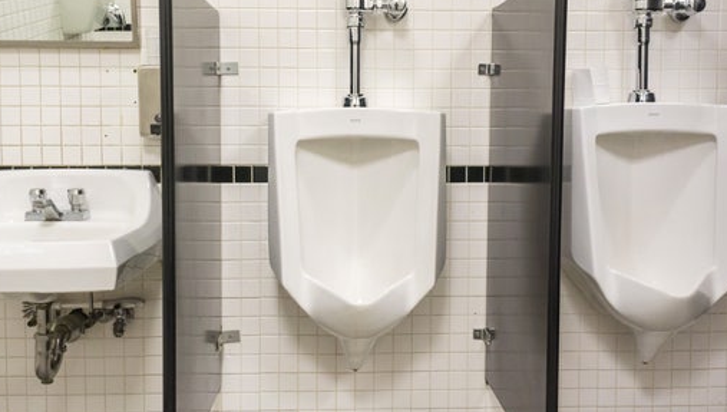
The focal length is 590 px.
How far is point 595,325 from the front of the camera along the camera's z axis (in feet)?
5.89

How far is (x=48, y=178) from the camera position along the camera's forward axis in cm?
164

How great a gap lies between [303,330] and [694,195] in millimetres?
1158

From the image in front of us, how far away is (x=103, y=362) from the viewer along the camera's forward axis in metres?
1.77

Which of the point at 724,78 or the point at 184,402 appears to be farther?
the point at 724,78

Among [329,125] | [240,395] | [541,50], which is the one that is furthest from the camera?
[240,395]

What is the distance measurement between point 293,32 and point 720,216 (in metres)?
1.26

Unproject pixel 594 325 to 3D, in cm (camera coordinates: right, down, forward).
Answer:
(69, 35, 180)

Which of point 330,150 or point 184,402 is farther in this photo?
point 330,150

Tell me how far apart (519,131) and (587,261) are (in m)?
0.41

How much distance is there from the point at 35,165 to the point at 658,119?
172 centimetres

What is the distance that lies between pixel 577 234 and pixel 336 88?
0.77m

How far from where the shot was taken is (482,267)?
1.76 m

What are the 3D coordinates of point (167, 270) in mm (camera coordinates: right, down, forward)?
(-398, 129, 1211)

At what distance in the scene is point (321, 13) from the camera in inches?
65.5

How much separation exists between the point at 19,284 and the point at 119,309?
0.44m

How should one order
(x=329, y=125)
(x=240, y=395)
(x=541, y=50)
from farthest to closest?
(x=240, y=395), (x=329, y=125), (x=541, y=50)

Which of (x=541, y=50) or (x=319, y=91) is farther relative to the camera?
(x=319, y=91)

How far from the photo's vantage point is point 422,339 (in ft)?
5.85

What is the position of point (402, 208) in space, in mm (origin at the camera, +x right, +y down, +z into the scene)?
(105, 6, 1602)

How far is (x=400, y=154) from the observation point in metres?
1.59

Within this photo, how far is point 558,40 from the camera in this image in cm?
114

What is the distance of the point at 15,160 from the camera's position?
1695 millimetres
